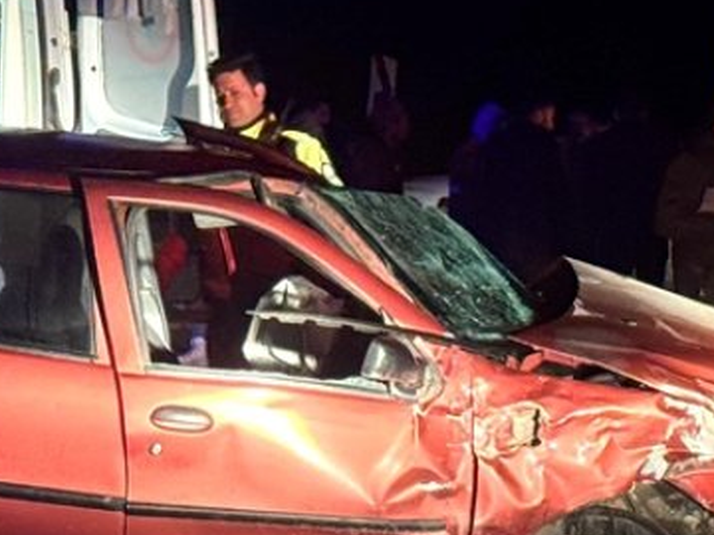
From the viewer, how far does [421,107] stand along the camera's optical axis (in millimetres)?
31121

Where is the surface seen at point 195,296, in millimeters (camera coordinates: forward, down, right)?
(9347, 91, -511)

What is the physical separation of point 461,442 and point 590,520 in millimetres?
402

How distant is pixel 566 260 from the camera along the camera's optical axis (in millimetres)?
9484

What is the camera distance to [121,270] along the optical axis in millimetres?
8238

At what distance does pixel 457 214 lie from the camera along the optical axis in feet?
50.0

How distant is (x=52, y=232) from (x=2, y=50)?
4.89 meters

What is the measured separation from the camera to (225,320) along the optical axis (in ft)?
28.6

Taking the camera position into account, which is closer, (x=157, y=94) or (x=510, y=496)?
(x=510, y=496)

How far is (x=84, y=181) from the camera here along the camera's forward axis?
8.31m

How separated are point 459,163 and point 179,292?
625cm

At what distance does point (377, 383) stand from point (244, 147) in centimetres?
113

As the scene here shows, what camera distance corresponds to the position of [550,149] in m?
14.9

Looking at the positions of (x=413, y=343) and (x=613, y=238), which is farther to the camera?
(x=613, y=238)

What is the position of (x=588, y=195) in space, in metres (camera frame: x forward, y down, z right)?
(15.30, -0.37, 1.18)

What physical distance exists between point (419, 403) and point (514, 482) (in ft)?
1.09

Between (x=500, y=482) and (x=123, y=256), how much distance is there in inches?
48.1

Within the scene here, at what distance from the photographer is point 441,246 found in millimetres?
9126

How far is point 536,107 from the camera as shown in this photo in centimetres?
1519

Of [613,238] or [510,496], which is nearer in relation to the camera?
[510,496]

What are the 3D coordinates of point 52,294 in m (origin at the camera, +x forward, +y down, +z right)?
(8.23, 0.08, -0.85)
